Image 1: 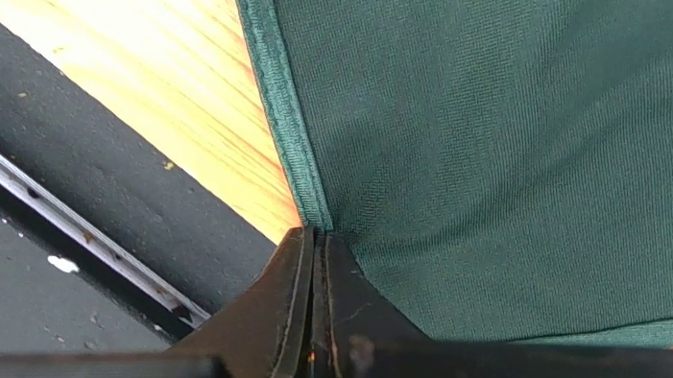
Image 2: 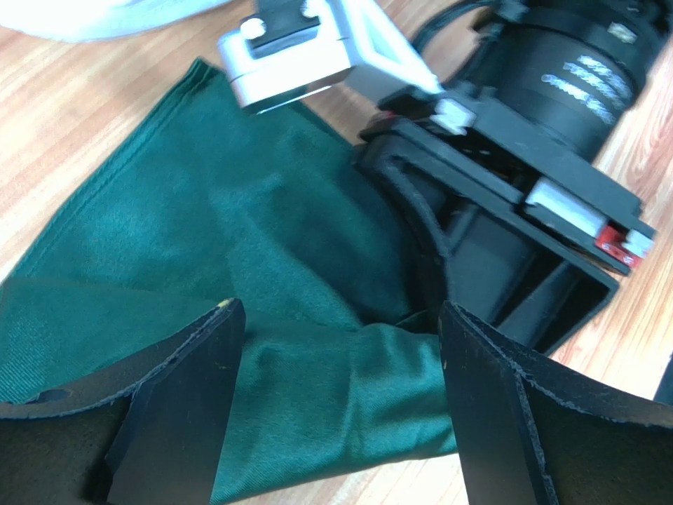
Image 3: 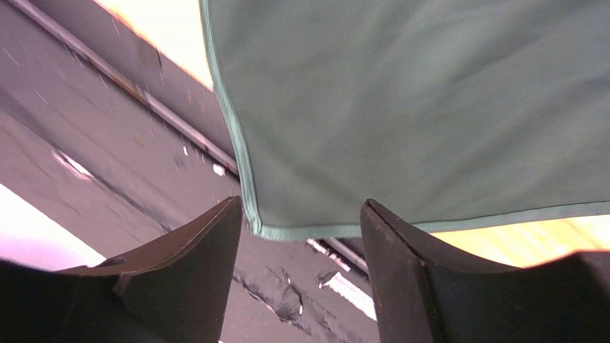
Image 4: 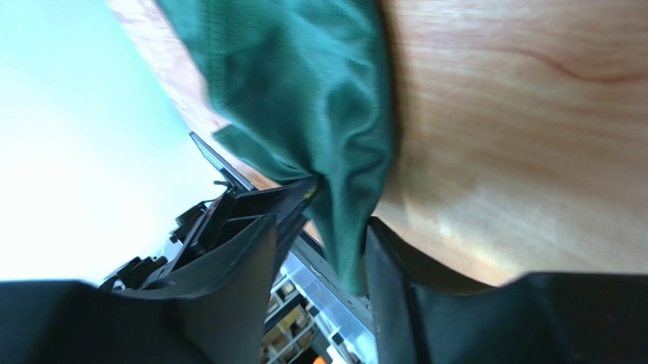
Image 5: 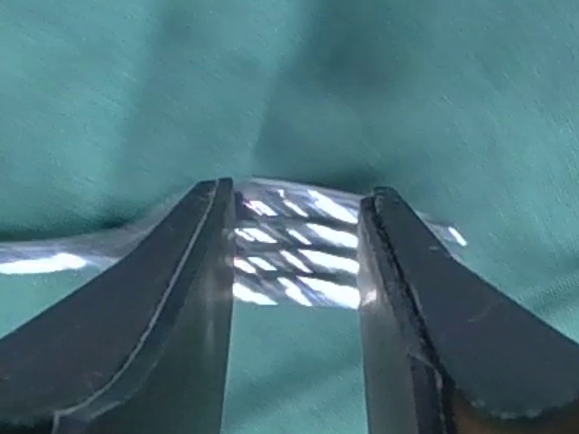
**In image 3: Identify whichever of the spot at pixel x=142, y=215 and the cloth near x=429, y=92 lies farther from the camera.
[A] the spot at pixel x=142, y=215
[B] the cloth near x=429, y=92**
A

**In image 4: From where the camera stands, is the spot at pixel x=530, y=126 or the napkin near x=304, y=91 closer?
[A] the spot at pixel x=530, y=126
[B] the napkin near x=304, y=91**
A

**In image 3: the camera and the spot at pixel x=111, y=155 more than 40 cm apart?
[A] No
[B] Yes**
A

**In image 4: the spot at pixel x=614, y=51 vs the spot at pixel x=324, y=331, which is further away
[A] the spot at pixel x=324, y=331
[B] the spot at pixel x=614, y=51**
A

